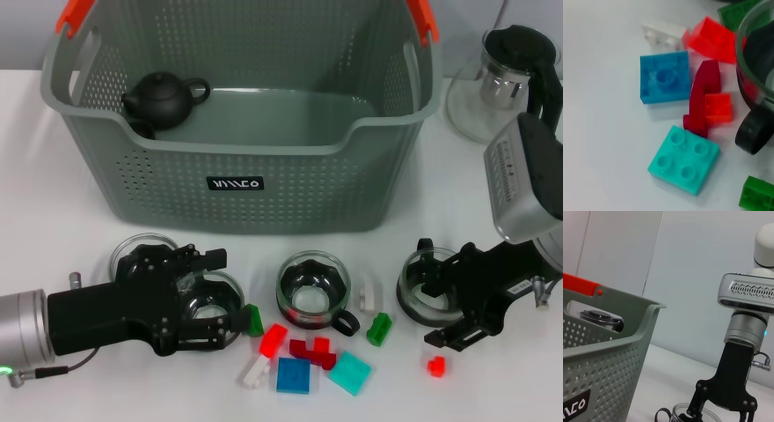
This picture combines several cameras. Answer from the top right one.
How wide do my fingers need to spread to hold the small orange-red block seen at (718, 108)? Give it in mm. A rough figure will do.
15 millimetres
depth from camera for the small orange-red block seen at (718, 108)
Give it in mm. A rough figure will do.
245 millimetres
